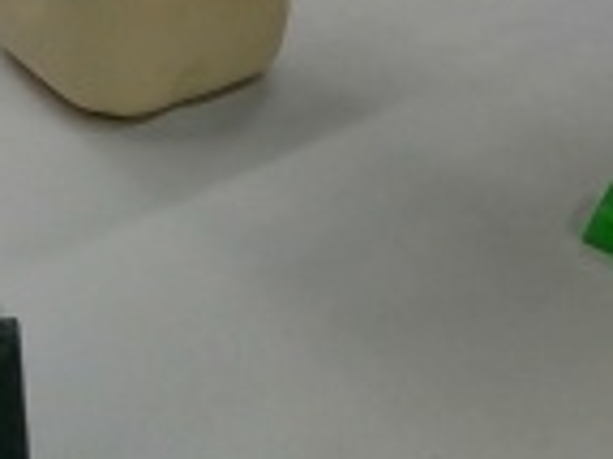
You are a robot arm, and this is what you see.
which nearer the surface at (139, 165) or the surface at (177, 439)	the surface at (177, 439)
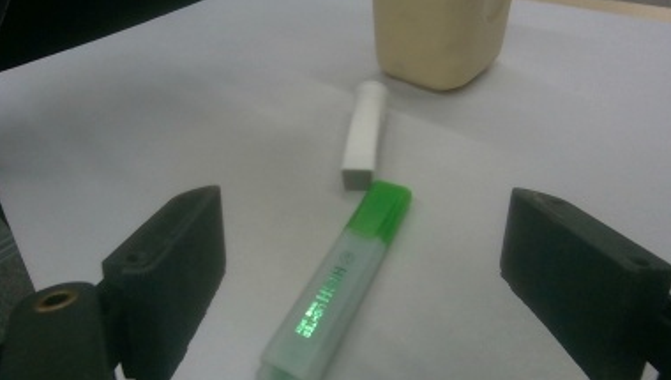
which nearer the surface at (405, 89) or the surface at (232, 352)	the surface at (232, 352)
